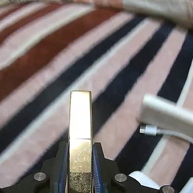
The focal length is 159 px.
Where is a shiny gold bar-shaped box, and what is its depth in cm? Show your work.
Position in the image: (80, 137)
Edge pixels: (68, 144), (92, 144)
Apparent span = 92 - 68 = 24 px
Actual span ~ 1.7 cm
Distance = focal length * actual span / apparent span = 159 * 1.7 / 24 = 11.3 cm
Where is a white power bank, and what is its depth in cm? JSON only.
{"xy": [171, 115], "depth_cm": 15.1}
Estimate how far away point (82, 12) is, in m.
0.352
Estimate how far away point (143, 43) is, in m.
0.264
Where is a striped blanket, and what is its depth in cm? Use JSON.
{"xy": [129, 55], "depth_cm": 24.8}
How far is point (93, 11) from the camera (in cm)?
35.3
